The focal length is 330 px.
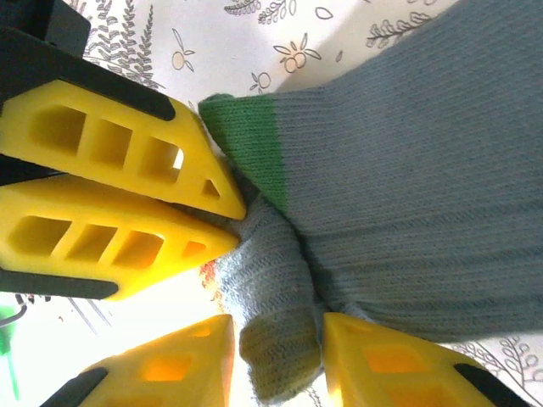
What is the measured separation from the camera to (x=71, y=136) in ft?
0.258

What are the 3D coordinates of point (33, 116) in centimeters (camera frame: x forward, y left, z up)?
(7.1, 5.2, 1.9)

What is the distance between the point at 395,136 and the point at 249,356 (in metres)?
0.071

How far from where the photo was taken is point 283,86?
11.8 cm

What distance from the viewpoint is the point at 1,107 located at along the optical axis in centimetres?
6.8

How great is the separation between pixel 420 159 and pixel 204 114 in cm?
6.2

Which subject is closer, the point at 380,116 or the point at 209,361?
the point at 209,361

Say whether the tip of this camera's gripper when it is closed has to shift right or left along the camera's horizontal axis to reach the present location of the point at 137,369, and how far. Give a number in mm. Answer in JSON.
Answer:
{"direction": "left", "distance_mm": 29}

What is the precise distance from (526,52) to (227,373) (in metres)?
0.104

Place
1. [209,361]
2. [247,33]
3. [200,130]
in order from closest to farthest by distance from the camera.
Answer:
[209,361]
[200,130]
[247,33]

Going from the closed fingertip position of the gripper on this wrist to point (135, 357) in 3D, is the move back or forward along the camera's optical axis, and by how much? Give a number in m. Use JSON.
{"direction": "back", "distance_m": 0.025}

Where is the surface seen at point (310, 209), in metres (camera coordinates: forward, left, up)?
(0.100, -0.011, -0.002)

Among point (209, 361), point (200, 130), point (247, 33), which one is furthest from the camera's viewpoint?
point (247, 33)

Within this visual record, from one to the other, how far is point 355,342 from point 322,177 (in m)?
0.047

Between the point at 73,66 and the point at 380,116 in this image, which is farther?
the point at 380,116

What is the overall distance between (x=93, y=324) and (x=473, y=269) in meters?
0.315

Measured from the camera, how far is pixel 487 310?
86 millimetres

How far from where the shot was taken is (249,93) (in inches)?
5.06

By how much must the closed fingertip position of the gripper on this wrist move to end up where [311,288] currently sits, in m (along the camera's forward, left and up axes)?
(0.002, -0.010, 0.011)

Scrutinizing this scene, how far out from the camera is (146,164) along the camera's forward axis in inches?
3.32

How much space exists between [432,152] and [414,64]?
0.024 metres

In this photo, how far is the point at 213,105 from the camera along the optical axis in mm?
96

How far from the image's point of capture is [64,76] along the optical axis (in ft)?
0.235

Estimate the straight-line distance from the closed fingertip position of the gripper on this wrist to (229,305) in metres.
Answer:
0.016

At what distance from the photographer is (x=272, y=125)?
0.100 metres

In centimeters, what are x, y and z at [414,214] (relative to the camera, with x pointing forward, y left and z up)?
(9.0, -3.8, -0.3)

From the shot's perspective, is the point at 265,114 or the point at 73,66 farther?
the point at 265,114
